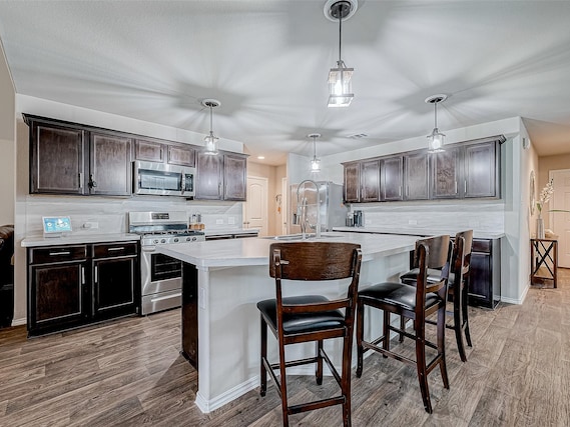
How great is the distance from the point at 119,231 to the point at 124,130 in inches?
54.1

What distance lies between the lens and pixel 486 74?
8.68 ft

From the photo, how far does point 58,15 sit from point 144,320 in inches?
113

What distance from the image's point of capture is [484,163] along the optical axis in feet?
12.7

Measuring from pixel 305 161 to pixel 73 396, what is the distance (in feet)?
17.8

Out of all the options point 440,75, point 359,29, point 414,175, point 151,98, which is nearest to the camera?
point 359,29

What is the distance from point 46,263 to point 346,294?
288 cm

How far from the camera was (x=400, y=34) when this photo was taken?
2.07 meters

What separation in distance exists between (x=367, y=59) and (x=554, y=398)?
2767 mm

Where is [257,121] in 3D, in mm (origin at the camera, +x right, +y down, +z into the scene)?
(-383, -1302, 3984)

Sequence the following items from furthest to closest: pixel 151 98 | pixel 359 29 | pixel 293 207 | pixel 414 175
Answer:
1. pixel 293 207
2. pixel 414 175
3. pixel 151 98
4. pixel 359 29

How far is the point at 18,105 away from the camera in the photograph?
306 cm

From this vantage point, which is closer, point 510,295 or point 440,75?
point 440,75

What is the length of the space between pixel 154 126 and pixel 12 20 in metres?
2.19

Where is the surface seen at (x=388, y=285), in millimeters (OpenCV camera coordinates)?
(754, 527, 2083)

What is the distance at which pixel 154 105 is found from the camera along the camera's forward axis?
3367 mm

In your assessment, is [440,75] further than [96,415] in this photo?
Yes

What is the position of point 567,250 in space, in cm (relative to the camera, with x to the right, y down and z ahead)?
(592, 77, 603)

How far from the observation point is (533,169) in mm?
5191

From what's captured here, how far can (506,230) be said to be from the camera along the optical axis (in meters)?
3.99

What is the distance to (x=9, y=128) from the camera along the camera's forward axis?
4532 millimetres

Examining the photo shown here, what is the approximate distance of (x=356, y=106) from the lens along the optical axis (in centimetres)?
342
